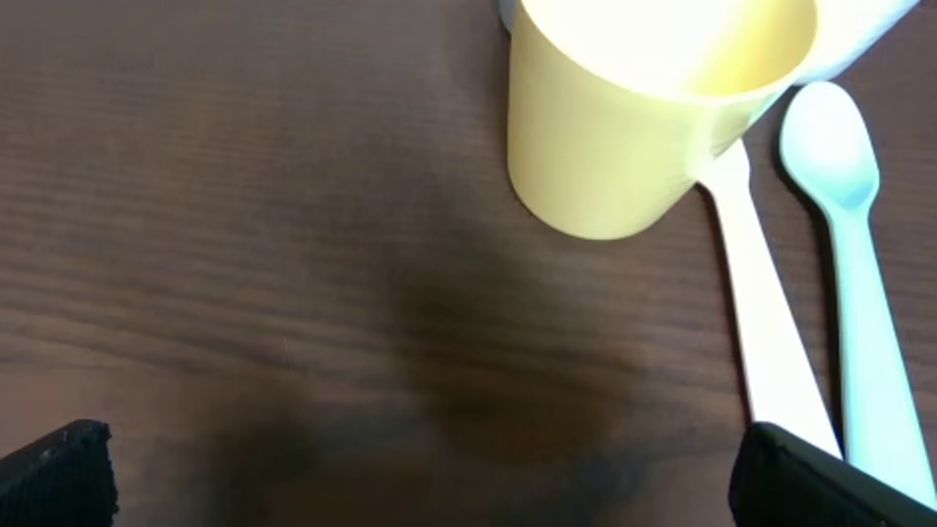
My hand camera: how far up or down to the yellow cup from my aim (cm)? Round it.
4 centimetres up in the tool frame.
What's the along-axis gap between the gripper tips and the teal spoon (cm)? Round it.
About 15 centimetres, forward only.
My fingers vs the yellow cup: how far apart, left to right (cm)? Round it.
Should be 8 centimetres to the right.
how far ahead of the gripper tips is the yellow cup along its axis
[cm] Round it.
Roughly 14 centimetres ahead of the tips.
